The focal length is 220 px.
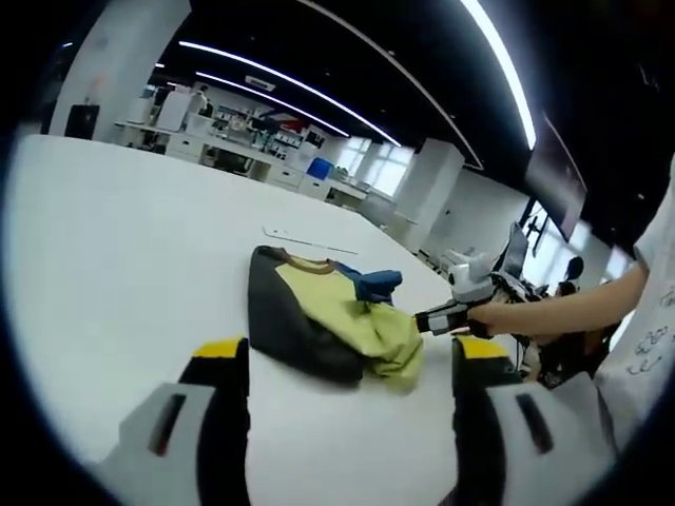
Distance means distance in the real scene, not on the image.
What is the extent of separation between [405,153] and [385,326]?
5.84 metres

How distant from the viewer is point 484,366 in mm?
71

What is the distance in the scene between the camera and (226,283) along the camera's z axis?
28.8 cm

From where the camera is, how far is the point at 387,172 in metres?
5.61

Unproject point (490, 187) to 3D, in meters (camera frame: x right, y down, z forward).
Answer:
(3.486, -1.453, 4.479)

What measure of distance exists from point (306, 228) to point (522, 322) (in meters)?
0.62

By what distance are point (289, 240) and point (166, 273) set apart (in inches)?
12.99

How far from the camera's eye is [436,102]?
2828 millimetres

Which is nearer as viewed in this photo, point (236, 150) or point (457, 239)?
point (236, 150)

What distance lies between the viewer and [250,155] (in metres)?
2.17

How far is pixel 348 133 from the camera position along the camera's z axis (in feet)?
19.42

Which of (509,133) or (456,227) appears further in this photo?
(456,227)

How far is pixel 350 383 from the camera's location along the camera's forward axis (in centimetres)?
23.1

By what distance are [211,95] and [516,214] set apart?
8528 millimetres

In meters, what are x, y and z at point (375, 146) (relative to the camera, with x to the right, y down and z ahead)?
(0.797, -2.869, 5.860)

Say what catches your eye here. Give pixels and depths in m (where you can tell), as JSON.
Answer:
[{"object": "crumpled garment", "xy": [317, 312], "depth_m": 0.277}, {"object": "white table", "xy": [127, 242]}]

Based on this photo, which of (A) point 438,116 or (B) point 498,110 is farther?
(A) point 438,116

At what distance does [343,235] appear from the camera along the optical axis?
79.6 cm
